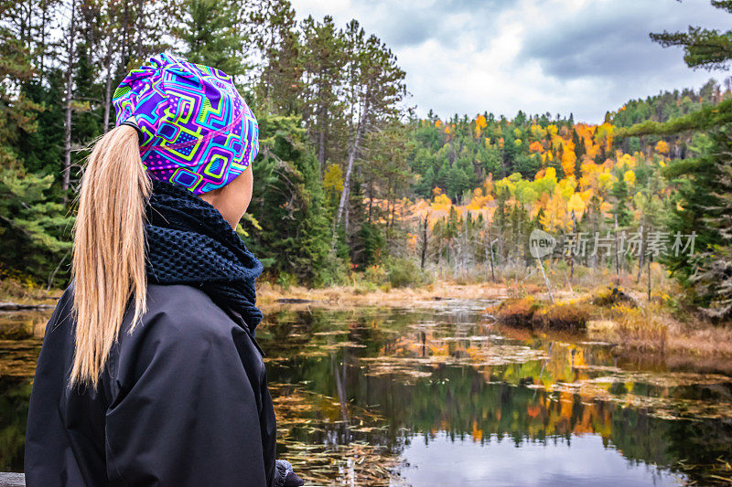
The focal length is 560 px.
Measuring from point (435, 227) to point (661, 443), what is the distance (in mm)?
62243

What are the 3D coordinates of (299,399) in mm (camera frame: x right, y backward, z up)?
(-969, -8148, -2285)

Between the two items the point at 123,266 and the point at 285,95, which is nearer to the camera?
the point at 123,266

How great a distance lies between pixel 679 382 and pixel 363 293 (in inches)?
795

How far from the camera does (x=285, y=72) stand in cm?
3011

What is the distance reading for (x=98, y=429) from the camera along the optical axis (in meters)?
1.08

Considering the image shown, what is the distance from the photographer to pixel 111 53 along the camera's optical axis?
775 inches

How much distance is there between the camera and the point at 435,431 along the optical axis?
280 inches

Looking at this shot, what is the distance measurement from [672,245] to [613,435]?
437 inches

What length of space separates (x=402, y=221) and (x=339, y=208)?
15202 mm

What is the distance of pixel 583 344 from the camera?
47.6 feet

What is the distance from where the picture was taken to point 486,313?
70.2 feet

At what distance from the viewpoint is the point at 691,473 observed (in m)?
5.90

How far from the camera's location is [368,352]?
1237cm

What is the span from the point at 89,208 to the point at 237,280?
323mm

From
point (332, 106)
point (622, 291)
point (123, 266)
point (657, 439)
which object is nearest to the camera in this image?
point (123, 266)

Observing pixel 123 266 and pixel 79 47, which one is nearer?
pixel 123 266

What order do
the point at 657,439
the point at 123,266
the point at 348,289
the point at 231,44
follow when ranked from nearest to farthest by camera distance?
the point at 123,266 → the point at 657,439 → the point at 231,44 → the point at 348,289

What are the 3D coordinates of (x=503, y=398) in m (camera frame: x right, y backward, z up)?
(2.15, -8.73, -2.43)

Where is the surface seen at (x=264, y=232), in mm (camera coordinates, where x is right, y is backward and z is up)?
(-5058, -27906, 549)

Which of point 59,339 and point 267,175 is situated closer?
point 59,339

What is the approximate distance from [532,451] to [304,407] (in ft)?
10.0

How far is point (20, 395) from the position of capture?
7.48m
